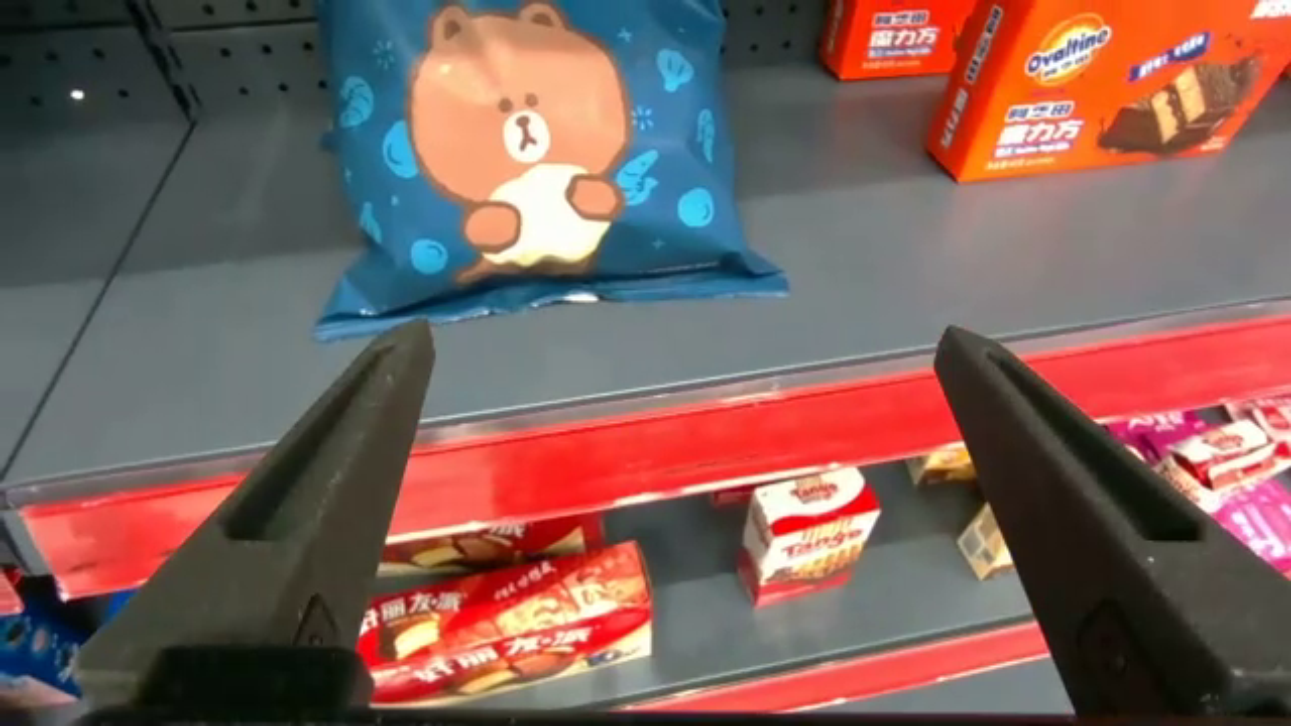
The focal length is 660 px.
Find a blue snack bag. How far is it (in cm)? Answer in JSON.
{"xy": [531, 140], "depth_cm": 25.1}
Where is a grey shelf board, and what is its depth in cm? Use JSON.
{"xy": [1060, 253], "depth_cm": 34.2}
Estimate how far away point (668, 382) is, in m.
0.28
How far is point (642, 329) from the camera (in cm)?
30.1
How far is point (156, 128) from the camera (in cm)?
41.1
